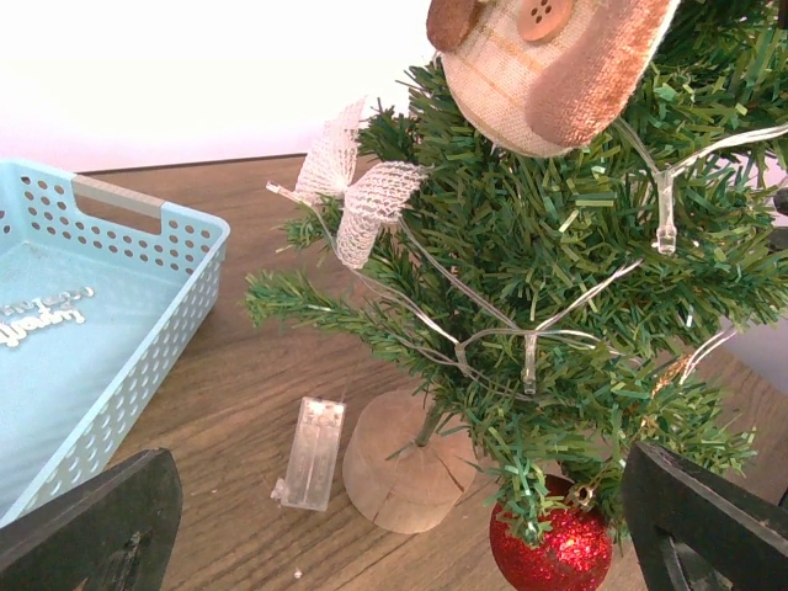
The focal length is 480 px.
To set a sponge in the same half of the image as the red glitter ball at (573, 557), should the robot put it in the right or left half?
right

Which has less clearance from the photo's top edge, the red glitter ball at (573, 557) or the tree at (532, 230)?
the tree

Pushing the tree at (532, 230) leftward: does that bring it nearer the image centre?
yes

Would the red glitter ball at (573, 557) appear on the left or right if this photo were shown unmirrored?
right

